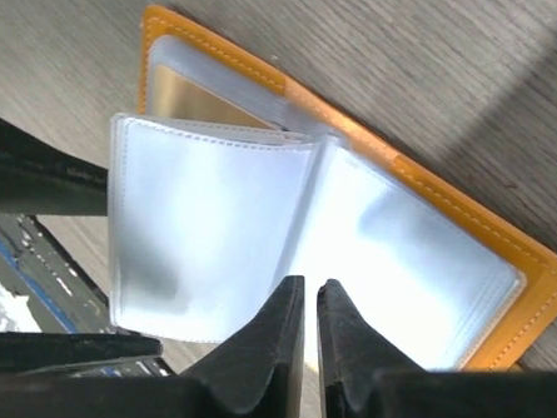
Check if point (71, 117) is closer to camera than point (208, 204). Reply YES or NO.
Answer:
NO
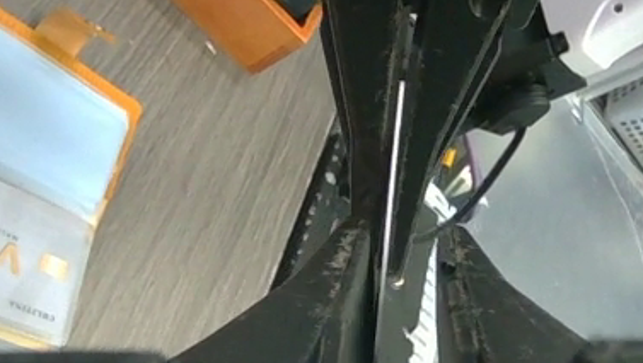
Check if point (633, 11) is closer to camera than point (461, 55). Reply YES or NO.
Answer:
NO
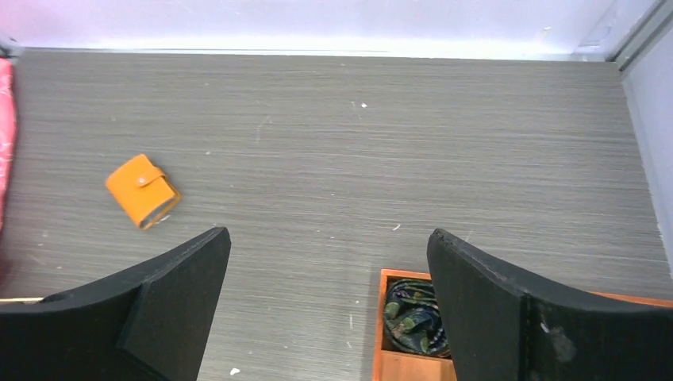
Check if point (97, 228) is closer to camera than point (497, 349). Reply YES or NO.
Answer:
NO
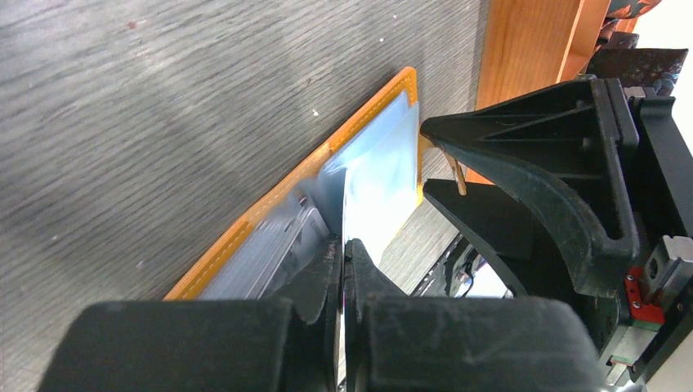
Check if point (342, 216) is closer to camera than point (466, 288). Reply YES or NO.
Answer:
YES
